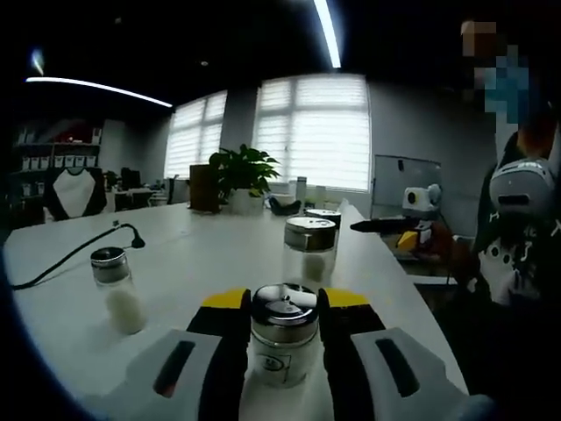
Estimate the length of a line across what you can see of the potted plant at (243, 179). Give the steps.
Actual size ≈ 33.2 cm
Edges: (217, 184), (277, 173)
Apparent size = √((277 - 217)² + (184 - 173)²) = 61 px
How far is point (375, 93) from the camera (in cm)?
202.9
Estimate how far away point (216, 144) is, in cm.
308.2
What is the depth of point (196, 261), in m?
0.335
